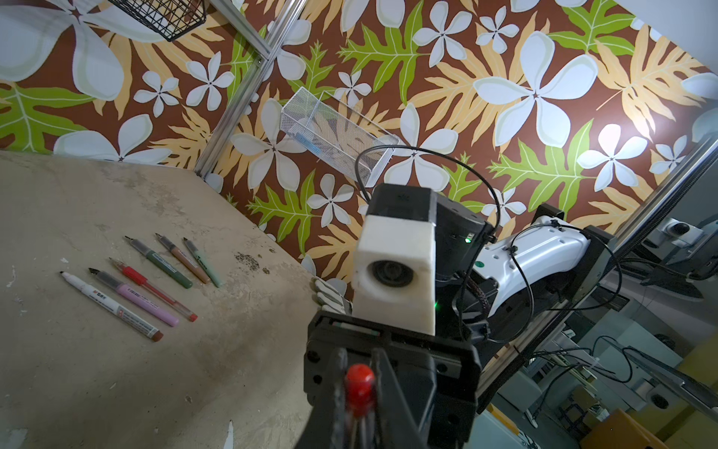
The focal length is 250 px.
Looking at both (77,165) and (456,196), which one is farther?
(456,196)

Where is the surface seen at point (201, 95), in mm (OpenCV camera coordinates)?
(-402, -304, 648)

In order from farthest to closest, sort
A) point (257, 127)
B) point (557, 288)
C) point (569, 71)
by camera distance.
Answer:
1. point (257, 127)
2. point (569, 71)
3. point (557, 288)

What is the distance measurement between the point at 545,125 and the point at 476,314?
23.25 inches

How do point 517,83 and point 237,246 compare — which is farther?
point 517,83

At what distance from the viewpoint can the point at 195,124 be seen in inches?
26.93

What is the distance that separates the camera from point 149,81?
0.525m

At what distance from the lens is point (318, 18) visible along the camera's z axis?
0.704 metres

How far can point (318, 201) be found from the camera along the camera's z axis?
29.55 inches

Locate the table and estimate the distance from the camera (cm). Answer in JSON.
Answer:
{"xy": [96, 388], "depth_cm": 23.6}

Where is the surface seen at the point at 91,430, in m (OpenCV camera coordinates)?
(-0.227, 0.167, 0.214)

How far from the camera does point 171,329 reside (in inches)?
12.81

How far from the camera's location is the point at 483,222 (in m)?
0.212

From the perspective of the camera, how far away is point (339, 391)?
0.073m

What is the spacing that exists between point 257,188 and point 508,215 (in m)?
0.726

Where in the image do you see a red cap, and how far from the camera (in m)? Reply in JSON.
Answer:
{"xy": [361, 385], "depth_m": 0.072}

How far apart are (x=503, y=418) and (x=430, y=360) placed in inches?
33.22

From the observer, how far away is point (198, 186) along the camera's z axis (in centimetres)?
67.9

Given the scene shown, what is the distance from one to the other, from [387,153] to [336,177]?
0.602 ft
